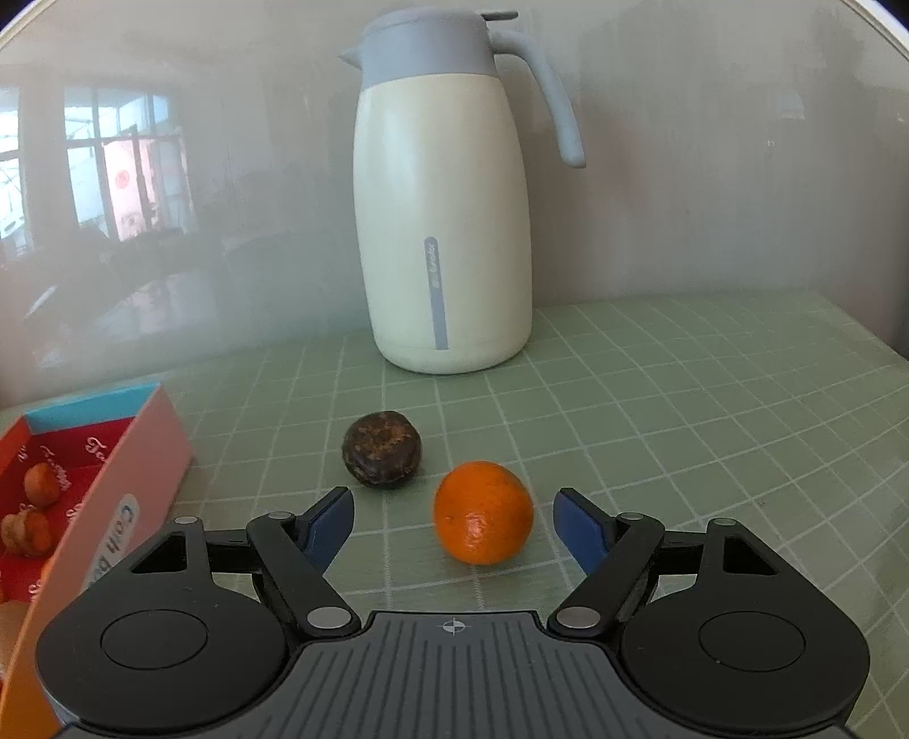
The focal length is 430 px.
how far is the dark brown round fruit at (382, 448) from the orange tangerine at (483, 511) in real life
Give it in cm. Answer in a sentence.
The straight-line distance between the orange tangerine at (483, 511) and the dark brown round fruit at (382, 448) is 7.8 cm.
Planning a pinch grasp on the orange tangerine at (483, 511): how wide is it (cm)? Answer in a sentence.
The breadth of the orange tangerine at (483, 511) is about 4.1 cm.
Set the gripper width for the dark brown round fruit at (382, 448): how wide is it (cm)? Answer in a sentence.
The dark brown round fruit at (382, 448) has a width of 4.3 cm.
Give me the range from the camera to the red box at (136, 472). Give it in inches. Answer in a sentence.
The distance between the lens and the red box at (136, 472) is 7.2 in.
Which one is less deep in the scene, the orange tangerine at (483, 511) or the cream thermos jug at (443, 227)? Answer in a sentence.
Of the orange tangerine at (483, 511) and the cream thermos jug at (443, 227), the shallower in depth is the orange tangerine.
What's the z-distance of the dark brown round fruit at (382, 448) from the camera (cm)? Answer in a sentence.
The dark brown round fruit at (382, 448) has a depth from the camera of 21.7 cm.
